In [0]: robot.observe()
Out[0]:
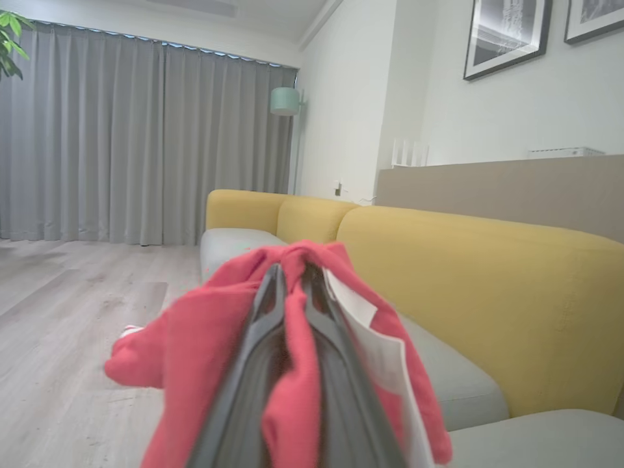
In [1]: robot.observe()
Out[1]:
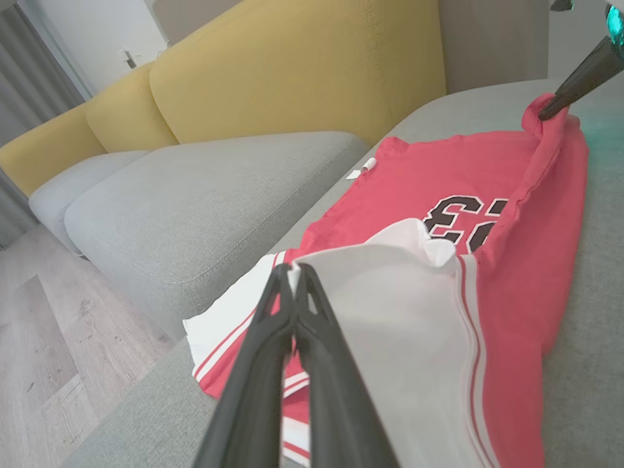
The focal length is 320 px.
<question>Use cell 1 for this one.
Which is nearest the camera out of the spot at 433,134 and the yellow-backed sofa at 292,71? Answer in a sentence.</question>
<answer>It looks like the spot at 433,134 is nearer.</answer>
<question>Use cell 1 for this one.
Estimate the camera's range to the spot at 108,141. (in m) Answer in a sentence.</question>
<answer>It's 2.02 m away.</answer>
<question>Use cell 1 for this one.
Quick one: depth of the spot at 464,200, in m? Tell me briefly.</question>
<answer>Roughly 0.32 m.</answer>
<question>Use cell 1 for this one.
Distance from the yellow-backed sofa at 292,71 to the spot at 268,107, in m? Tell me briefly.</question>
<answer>Somewhere around 0.15 m.</answer>
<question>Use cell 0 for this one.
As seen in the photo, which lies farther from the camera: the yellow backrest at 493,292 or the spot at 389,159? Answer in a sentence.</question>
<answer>The spot at 389,159 is the more distant one.</answer>
